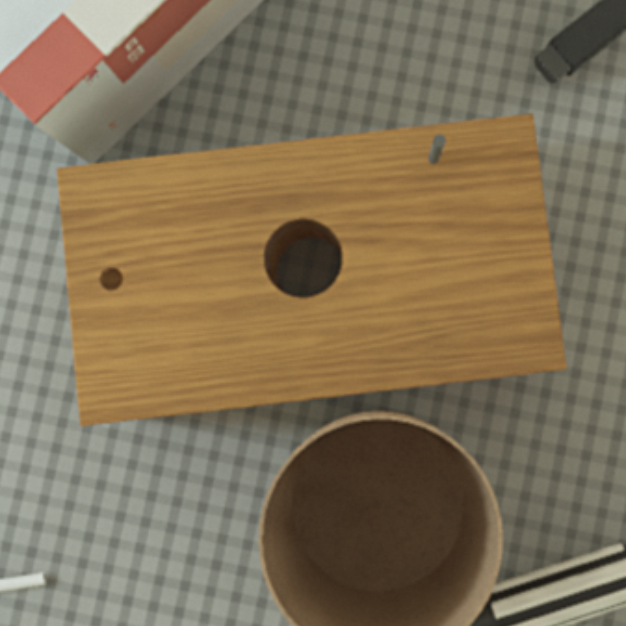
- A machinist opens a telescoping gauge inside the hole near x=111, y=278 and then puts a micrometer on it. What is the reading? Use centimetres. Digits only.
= 0.8
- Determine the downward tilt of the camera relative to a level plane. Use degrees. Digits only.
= 87
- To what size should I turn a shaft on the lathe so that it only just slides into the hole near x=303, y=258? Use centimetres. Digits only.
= 2.9
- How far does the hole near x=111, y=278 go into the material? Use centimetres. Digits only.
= 0.6
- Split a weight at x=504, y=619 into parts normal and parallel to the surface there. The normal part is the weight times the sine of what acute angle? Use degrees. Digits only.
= 83
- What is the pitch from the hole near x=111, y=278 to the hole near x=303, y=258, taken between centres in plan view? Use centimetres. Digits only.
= 6.9
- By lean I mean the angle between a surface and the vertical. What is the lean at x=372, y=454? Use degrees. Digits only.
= 90
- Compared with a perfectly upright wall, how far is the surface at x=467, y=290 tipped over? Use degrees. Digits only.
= 90
